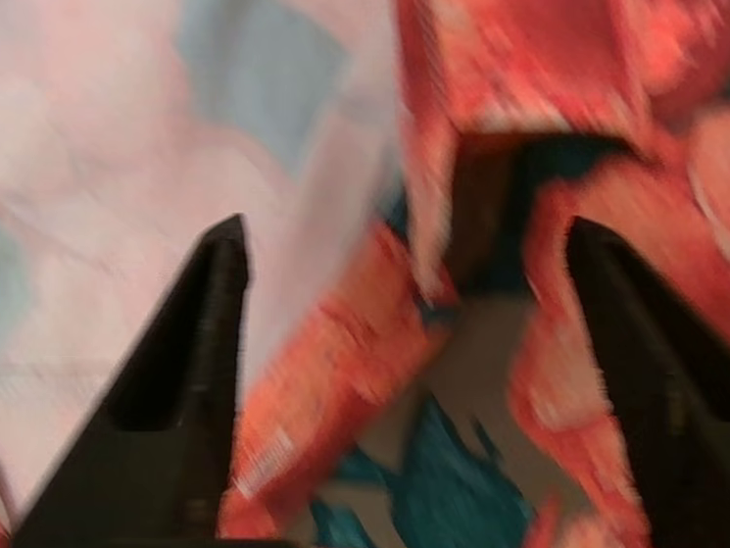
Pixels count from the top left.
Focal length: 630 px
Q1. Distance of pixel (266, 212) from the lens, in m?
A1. Approx. 0.152 m

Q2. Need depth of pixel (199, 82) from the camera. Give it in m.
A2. Approx. 0.154 m

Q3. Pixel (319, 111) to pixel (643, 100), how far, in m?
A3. Approx. 0.070 m

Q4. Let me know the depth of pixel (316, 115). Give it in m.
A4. Approx. 0.146 m

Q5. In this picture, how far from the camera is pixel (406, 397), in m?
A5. Approx. 0.146 m

